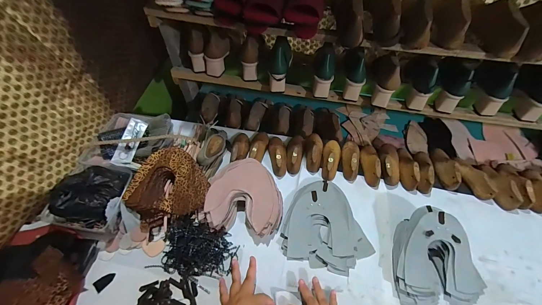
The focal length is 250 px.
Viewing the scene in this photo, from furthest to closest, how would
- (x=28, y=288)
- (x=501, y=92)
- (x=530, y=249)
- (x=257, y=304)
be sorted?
1. (x=501, y=92)
2. (x=530, y=249)
3. (x=28, y=288)
4. (x=257, y=304)

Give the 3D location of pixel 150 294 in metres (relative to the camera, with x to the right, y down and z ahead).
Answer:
(-0.260, 0.305, 0.540)

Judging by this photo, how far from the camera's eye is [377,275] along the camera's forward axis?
574 millimetres

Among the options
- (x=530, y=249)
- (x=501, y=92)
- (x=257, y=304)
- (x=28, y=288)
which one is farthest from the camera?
(x=501, y=92)

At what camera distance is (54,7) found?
60.6cm

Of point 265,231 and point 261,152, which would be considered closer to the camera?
point 265,231

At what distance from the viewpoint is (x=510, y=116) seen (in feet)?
2.428

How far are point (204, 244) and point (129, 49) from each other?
702mm

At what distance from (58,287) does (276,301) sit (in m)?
0.454

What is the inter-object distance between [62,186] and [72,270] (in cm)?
18.8

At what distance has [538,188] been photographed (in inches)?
25.77

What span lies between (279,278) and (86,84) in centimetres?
75.3

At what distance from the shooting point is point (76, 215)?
23.13 inches

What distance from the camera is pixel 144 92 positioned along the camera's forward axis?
1.040m

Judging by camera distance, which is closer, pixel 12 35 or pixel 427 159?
pixel 12 35

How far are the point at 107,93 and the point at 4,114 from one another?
29.3 cm

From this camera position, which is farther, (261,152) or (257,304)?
(261,152)

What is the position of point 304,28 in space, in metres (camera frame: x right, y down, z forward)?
(0.081, -0.299, 0.605)

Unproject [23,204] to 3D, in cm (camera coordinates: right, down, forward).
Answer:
(-60.0, 12.7, 60.8)

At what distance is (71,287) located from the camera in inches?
20.66

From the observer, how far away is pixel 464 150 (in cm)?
95.9

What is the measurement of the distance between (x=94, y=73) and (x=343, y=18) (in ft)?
2.381

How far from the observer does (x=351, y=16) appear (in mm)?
566
